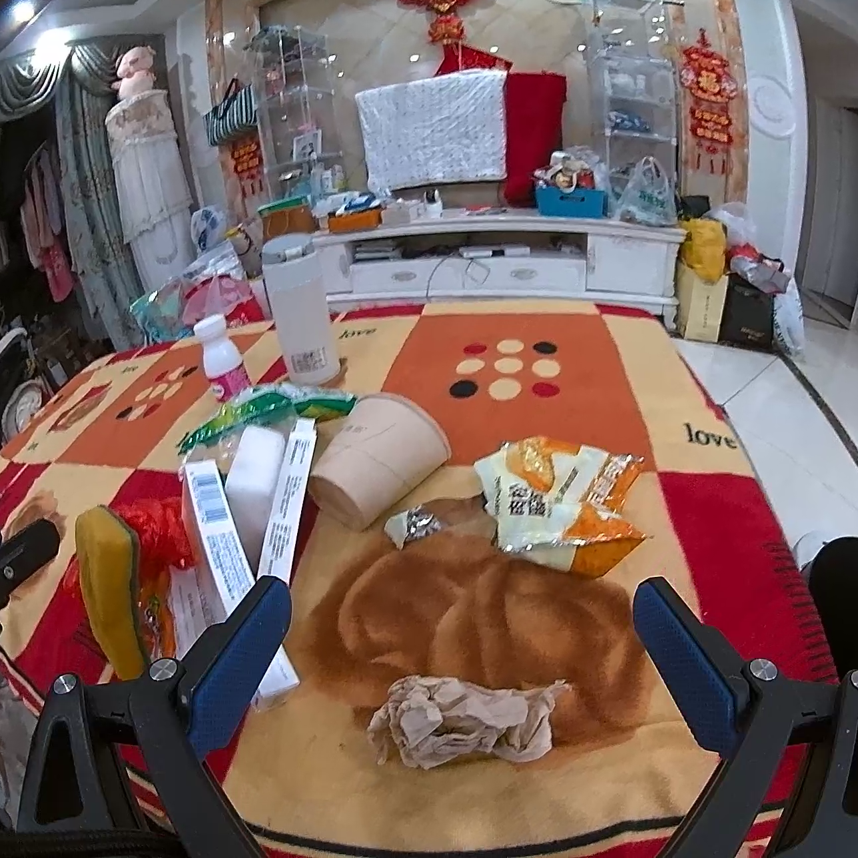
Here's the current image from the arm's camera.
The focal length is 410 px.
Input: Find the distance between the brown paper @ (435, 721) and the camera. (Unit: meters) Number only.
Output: 0.140
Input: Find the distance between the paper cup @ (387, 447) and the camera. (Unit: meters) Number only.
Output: 0.276
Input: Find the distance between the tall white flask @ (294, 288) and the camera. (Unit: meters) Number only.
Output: 0.379
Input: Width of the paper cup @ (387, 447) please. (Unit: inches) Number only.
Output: 2.6
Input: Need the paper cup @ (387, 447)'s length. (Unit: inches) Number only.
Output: 4.0
